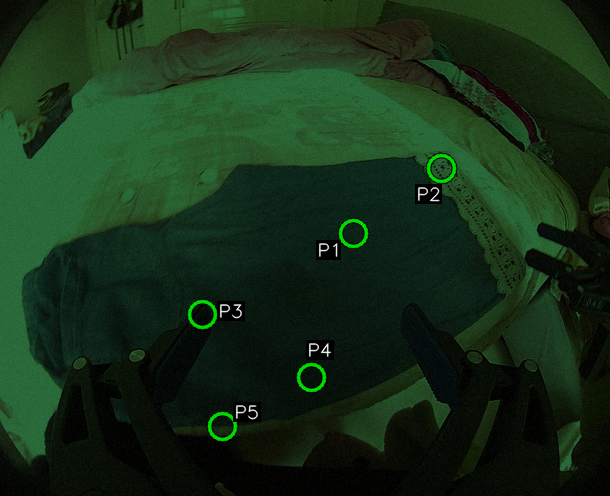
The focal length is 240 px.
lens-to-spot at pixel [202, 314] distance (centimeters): 9.2
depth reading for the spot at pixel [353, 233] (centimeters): 20.3
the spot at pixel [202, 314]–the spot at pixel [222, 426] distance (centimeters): 8.9
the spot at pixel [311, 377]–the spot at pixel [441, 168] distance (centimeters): 28.2
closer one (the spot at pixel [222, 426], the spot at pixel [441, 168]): spot at pixel [222, 426]
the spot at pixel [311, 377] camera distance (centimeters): 13.5
